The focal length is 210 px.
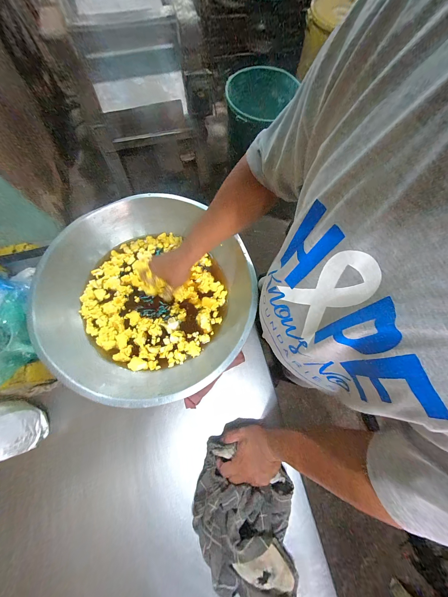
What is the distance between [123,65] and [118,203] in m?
1.261

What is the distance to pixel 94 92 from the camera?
4.113 ft

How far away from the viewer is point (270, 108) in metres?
1.352

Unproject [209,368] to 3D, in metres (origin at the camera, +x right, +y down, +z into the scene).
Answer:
(-0.029, 0.145, 0.446)

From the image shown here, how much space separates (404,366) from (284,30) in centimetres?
269.8

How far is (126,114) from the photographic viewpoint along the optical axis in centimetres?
112.6

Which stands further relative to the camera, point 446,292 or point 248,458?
point 248,458

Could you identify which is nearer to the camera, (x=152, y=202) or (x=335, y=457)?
(x=335, y=457)

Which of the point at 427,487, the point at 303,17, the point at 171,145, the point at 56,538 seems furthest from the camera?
the point at 303,17

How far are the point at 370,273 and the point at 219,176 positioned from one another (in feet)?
6.111

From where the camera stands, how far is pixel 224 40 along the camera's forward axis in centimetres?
156.0

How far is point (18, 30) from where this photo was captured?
943 millimetres

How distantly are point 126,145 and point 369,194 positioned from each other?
1.542 metres

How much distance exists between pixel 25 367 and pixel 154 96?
5.624 ft

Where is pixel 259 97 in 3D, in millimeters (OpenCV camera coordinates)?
(209, -1184, 1264)

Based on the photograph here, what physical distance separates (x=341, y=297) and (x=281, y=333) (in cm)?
13.9

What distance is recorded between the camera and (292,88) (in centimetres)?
131.9

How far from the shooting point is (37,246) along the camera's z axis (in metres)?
0.553

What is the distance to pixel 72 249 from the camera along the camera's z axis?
51.7cm

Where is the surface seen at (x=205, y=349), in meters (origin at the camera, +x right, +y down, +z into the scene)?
(-0.043, 0.120, 0.501)

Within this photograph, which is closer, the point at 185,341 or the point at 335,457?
the point at 335,457

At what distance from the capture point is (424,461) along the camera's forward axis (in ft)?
0.659

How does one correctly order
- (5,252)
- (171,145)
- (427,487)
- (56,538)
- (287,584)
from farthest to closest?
(171,145), (56,538), (5,252), (287,584), (427,487)
